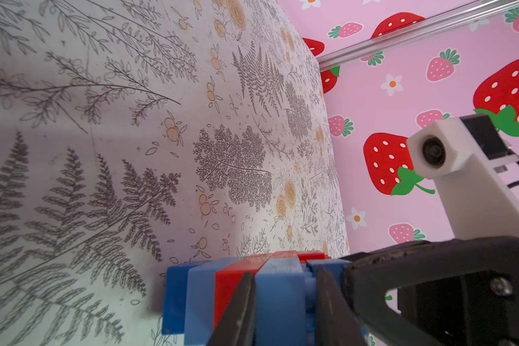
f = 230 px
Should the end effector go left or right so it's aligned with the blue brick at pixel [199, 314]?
Left
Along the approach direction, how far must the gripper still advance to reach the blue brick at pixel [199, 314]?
0.6 cm
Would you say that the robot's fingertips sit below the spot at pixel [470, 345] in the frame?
No
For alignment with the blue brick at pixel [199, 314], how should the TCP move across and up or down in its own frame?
4.5 cm to the left, 3.5 cm down
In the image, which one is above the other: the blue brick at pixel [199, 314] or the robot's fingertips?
The robot's fingertips
